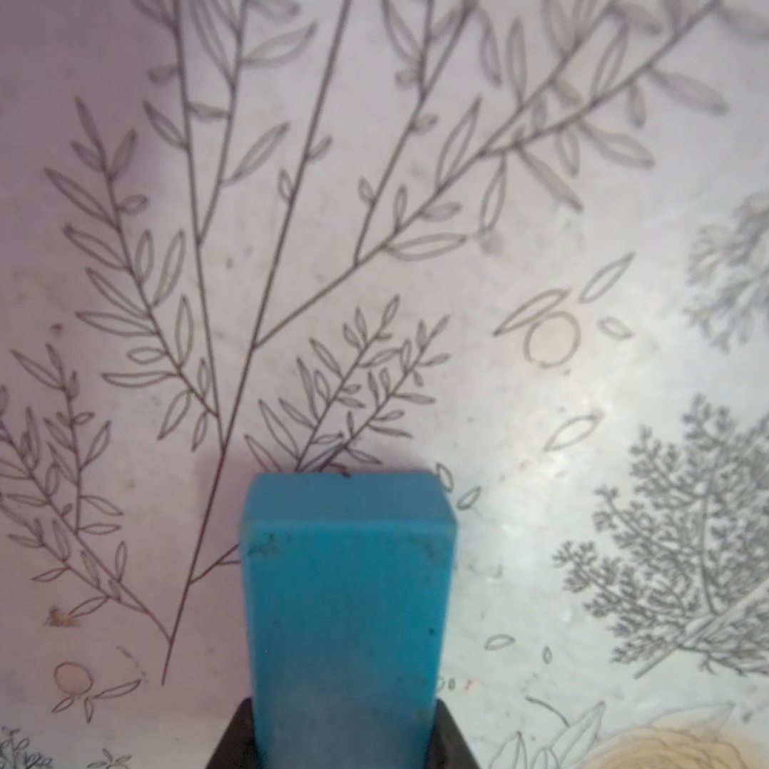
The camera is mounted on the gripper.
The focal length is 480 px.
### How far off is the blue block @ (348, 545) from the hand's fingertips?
approx 4.9 centimetres

